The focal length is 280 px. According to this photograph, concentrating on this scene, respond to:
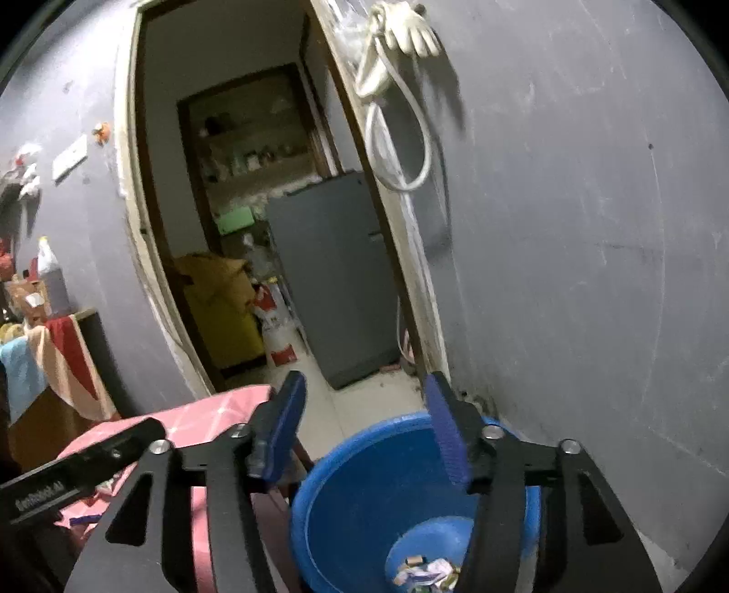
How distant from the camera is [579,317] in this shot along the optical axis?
1.313ft

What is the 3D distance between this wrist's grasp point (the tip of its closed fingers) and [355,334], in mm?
1045

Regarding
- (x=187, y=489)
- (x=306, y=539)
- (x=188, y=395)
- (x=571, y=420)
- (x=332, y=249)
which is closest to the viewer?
(x=187, y=489)

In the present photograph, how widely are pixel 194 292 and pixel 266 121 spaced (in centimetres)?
131.6

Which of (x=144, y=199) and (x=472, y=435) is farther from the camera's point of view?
(x=144, y=199)

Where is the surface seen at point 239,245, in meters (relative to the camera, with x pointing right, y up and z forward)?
(-0.788, 0.380, 1.671)

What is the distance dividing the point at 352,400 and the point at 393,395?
179mm

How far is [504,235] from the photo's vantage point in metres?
0.544

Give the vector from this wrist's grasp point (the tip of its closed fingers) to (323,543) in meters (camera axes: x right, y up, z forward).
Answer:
(-0.046, -0.243, 0.107)

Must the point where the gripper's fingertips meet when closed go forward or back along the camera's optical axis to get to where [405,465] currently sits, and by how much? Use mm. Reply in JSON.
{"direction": "forward", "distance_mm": 233}

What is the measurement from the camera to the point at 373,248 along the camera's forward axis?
1129 mm

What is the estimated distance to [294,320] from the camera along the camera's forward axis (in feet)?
5.430

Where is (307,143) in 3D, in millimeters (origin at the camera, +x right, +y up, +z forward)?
(-387, 1143, 1743)

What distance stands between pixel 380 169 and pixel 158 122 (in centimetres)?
199.7

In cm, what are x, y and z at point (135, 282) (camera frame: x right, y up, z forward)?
(-61.9, 6.1, 58.0)

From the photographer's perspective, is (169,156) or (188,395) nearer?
(188,395)

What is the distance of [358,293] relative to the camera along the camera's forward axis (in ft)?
3.740

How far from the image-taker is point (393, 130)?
26.09 inches

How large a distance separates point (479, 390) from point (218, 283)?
4.716ft

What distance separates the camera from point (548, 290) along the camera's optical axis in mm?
467

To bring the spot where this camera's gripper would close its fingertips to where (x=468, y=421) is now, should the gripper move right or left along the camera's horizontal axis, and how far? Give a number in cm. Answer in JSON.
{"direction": "right", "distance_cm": 3.5}

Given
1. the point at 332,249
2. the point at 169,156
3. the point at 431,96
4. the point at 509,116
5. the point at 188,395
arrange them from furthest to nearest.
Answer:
1. the point at 169,156
2. the point at 332,249
3. the point at 188,395
4. the point at 431,96
5. the point at 509,116

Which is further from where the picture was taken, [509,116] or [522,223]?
[522,223]

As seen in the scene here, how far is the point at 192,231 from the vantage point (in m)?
1.627

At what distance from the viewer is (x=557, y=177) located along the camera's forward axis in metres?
0.347

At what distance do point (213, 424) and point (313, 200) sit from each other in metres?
0.907

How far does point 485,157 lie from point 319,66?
1.432m
